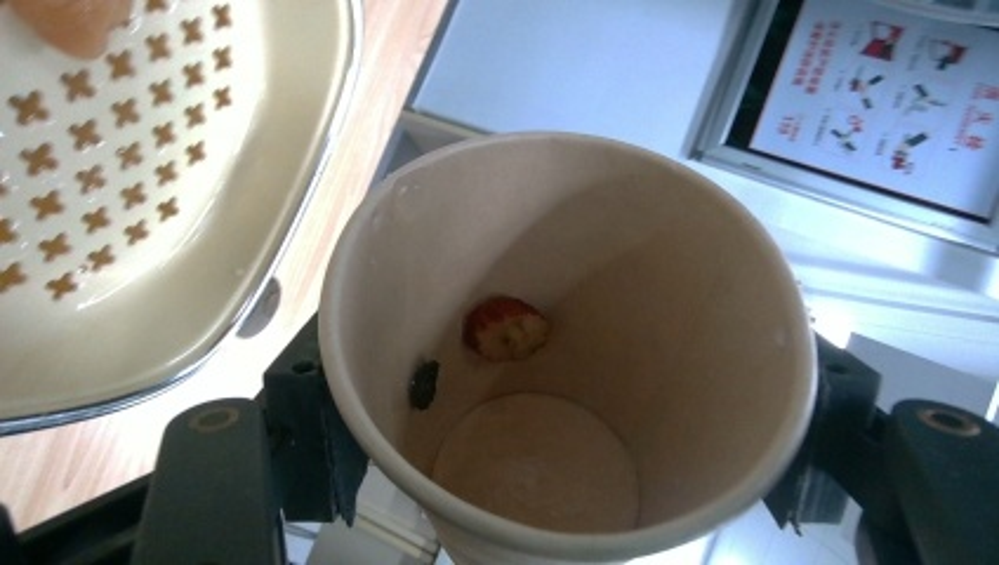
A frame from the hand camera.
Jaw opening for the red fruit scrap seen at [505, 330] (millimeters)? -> about 23 mm
